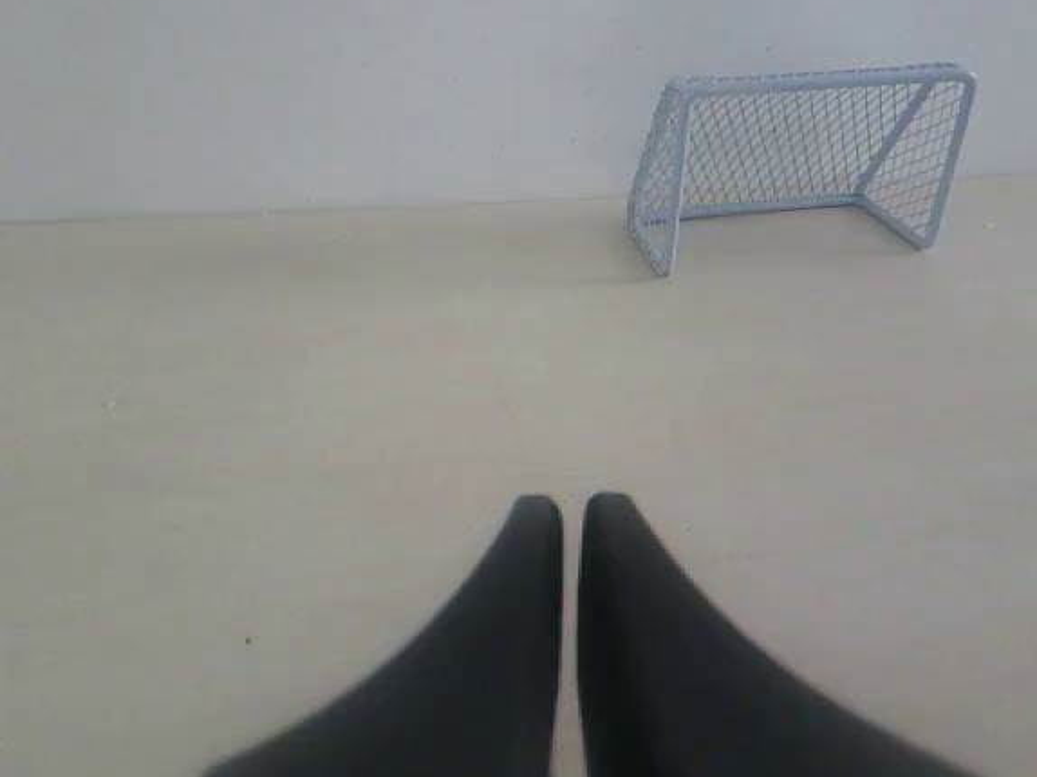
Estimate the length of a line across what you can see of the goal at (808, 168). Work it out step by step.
Real span ~ 22.3 cm
Endpoints: (633, 179), (958, 159)
Apparent span = sqrt((958 - 633)**2 + (179 - 159)**2) = 326 px
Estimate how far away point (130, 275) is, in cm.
59.5
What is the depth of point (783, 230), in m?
0.66
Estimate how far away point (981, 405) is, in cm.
46.9
